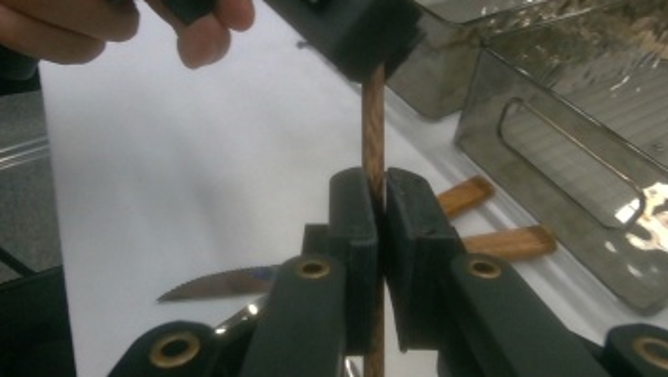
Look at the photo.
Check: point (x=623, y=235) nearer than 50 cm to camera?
Yes
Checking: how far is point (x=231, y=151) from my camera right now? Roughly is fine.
Somewhere near 27 cm.
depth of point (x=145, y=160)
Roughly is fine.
The depth is 26 cm.
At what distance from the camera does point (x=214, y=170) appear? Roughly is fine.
Somewhere near 26 cm.
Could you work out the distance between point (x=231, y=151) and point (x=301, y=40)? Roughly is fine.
Close to 15 cm.
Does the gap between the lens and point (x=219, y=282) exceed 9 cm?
Yes
